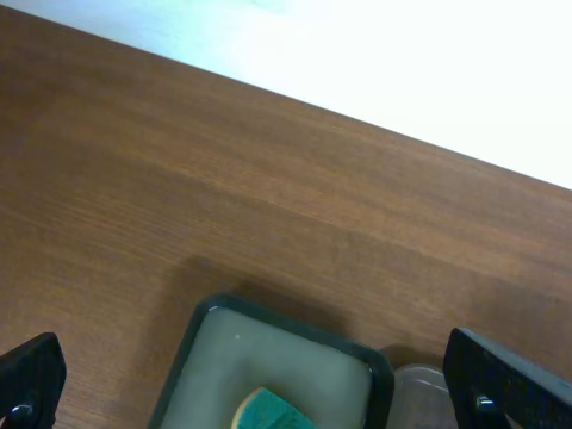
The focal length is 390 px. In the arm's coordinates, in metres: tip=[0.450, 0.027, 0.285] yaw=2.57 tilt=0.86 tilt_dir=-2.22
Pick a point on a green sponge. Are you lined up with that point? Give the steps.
Green sponge: pixel (265, 411)
Spot straight below the gripper: (223, 371)
Offset right in the picture ≈ 0.036 m
Offset up in the picture ≈ -0.032 m
Picture right, in the arm's axes = (cos(yaw), sin(yaw)) = (cos(2.57), sin(2.57)) = (-0.841, 0.541)
Picture up, in the arm's axes = (-sin(yaw), cos(yaw)) = (-0.541, -0.841)
Move = offset right · picture right + offset up · picture up = 0.036 · (-0.841, 0.541) + (-0.032) · (-0.541, -0.841) = (-0.013, 0.046) m
New position = tip + move = (0.450, 0.027) + (-0.013, 0.046) = (0.437, 0.073) m
Distance to move = √((-0.013)² + 0.046²) = 0.048 m
Lined up (within 0.02 m)? 0.048 ≥ 0.02, so no
